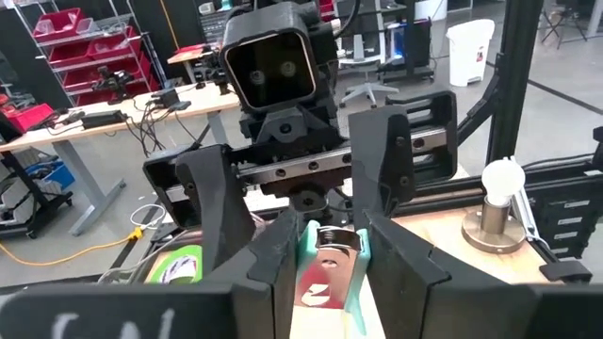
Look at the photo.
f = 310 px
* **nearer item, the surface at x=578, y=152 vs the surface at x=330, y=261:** surface at x=330, y=261
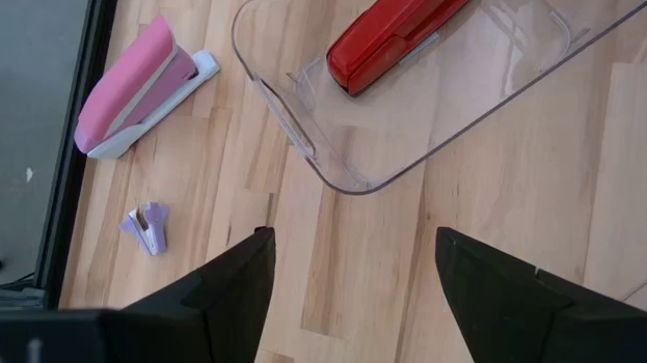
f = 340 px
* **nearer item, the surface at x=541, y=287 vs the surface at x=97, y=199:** surface at x=541, y=287
